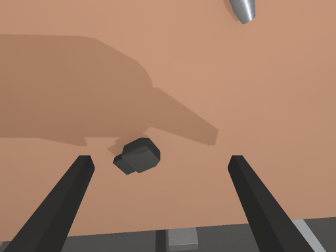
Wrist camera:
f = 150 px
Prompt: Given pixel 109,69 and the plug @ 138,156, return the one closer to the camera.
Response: Looks like pixel 109,69.

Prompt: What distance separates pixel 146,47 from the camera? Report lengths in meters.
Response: Maybe 0.089 meters.

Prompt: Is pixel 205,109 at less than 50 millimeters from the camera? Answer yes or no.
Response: no

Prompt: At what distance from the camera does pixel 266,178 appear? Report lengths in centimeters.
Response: It's about 16.5 centimeters away.

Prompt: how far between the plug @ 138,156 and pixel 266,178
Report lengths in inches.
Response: About 5.6 inches, straight-line.

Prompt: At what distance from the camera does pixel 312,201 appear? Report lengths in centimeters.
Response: The depth is 19.7 centimeters.

